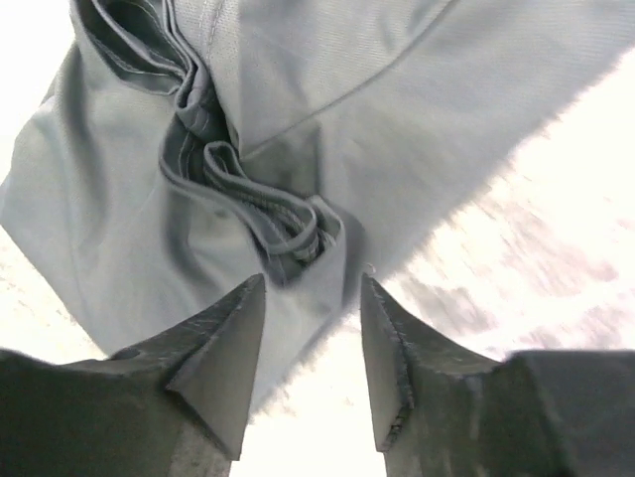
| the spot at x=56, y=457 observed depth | 0.041 m |
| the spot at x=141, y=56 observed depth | 0.185 m |
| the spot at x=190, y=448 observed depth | 0.071 m |
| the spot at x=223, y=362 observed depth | 0.090 m |
